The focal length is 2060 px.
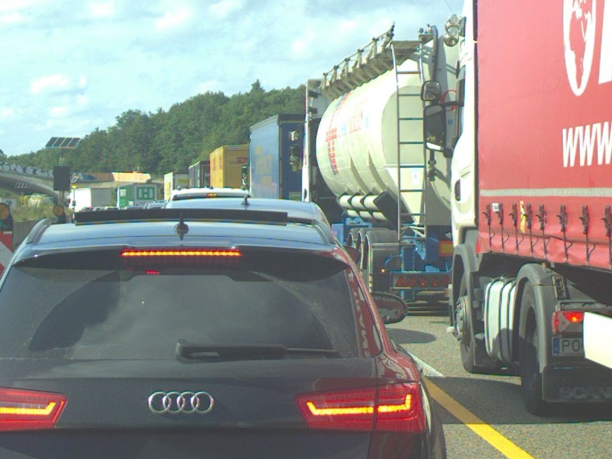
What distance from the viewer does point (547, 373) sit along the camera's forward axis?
15.0 metres

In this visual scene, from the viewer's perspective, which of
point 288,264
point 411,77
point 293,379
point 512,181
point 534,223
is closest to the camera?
point 293,379

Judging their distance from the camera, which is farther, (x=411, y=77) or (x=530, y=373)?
(x=411, y=77)

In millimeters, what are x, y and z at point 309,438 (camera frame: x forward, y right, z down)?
(6401, 8, 644)

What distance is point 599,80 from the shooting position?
12.7m

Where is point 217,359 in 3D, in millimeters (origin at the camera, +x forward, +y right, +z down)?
(6503, -281, 409)

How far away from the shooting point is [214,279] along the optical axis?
274 inches

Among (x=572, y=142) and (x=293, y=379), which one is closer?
(x=293, y=379)

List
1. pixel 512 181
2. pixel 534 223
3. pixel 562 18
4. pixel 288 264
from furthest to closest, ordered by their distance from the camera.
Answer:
1. pixel 512 181
2. pixel 534 223
3. pixel 562 18
4. pixel 288 264

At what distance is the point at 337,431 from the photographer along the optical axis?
6462 millimetres

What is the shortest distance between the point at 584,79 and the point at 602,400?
2.30m

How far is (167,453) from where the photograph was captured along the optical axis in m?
6.38

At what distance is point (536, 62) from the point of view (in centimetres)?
1499

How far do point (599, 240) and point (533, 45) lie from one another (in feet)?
9.32

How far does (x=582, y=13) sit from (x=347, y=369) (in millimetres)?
7197

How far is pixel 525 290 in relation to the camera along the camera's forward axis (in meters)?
16.1

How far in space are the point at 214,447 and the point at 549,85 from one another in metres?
8.52

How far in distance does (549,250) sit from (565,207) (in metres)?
0.77

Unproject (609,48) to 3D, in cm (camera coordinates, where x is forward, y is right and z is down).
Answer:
(1233, 180, -107)

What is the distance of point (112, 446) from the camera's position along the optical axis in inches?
253

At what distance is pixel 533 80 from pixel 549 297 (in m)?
1.62

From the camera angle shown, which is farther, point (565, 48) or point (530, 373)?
point (530, 373)

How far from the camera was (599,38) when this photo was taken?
41.6 feet
